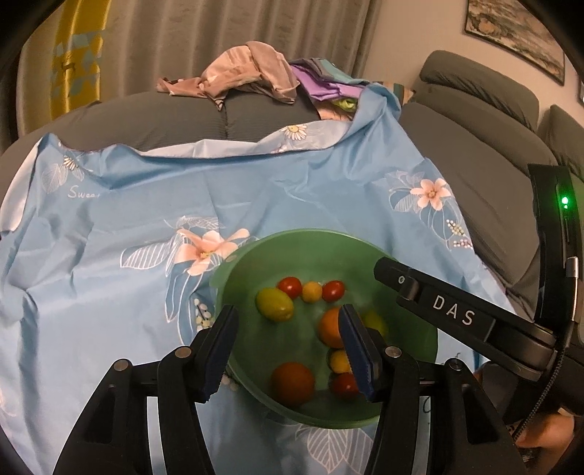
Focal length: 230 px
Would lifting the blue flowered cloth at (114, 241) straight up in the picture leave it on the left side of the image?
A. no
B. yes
B
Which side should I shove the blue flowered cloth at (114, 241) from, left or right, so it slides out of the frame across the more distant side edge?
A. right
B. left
B
